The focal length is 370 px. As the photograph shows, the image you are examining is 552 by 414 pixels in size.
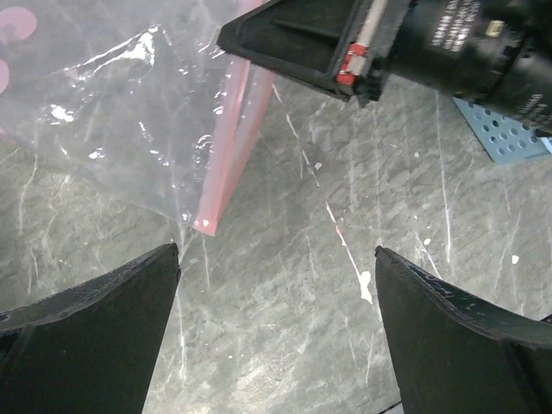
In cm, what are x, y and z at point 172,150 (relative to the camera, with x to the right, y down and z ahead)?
(-10.3, -5.6, 37.4)

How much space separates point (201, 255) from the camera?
14.41 inches

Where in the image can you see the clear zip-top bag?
(123,112)

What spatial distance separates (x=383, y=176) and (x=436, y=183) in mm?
62

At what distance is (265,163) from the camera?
0.38m

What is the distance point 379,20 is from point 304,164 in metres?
0.22

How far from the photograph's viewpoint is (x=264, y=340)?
0.36 metres

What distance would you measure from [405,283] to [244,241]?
0.903 ft

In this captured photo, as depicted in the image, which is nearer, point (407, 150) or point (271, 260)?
point (271, 260)

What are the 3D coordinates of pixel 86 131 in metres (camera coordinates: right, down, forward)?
(-0.183, -0.073, 0.367)

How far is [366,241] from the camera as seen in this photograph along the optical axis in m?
0.39

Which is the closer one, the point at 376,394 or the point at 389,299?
the point at 389,299

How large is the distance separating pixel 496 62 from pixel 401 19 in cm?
5.0

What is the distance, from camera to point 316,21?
205 mm

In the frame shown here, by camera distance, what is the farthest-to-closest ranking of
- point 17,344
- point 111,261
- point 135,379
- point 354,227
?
point 354,227 > point 111,261 > point 135,379 > point 17,344

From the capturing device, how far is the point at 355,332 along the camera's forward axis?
37.4 cm

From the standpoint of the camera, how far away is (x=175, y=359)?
35.4 centimetres

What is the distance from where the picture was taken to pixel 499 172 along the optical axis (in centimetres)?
41.0
